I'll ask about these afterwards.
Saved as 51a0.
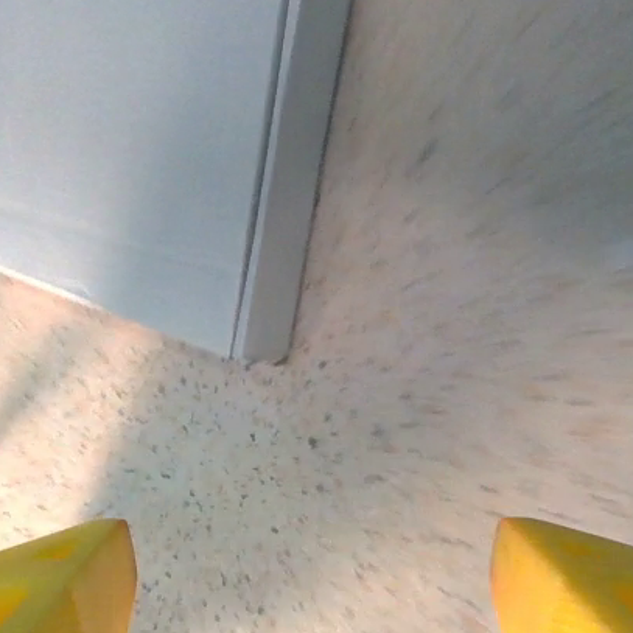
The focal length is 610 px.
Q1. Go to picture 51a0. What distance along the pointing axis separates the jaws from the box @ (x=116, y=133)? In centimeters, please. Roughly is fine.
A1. 16 cm.

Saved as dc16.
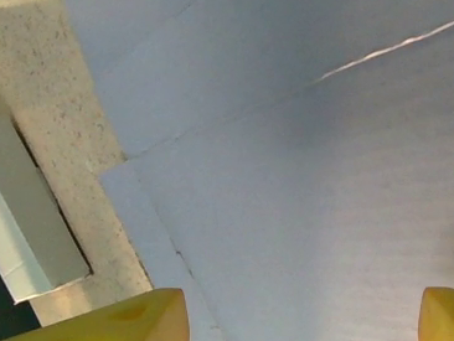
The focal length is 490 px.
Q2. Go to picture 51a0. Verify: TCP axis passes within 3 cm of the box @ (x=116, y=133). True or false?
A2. False.

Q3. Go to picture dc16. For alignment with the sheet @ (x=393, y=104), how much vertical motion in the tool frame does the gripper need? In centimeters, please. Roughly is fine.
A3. The sheet @ (x=393, y=104) is 3 cm up.

